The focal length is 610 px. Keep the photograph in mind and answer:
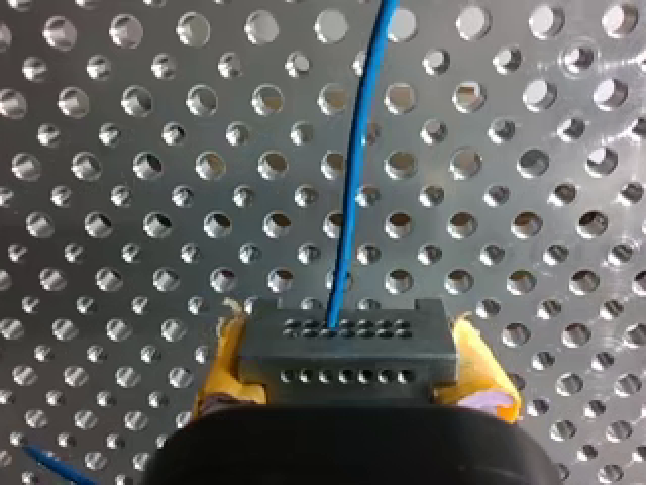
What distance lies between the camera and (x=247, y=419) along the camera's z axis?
8.8 centimetres

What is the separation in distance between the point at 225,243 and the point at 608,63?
0.423 feet

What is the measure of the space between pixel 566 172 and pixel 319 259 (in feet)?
0.270

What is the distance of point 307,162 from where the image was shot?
192mm

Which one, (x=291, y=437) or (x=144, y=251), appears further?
(x=144, y=251)

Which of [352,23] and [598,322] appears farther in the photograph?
[598,322]

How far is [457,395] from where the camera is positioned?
0.398 feet

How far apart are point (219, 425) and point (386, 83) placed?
0.123 metres

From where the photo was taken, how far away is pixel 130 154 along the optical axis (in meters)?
0.196

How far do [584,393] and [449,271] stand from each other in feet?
0.226

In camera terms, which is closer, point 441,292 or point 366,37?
point 366,37

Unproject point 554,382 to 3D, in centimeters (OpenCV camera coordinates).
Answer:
(8.2, 5.0, 21.4)

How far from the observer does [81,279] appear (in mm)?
214

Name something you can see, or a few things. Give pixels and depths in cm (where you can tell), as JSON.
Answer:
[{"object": "blue cable", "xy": [352, 203]}, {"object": "grey connector", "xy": [346, 366], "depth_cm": 12.3}]

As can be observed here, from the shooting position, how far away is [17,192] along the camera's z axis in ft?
0.668

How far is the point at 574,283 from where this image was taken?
201 millimetres

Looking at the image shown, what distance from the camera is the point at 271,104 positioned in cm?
18.9

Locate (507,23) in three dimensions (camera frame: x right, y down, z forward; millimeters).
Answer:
(52, -61, 172)
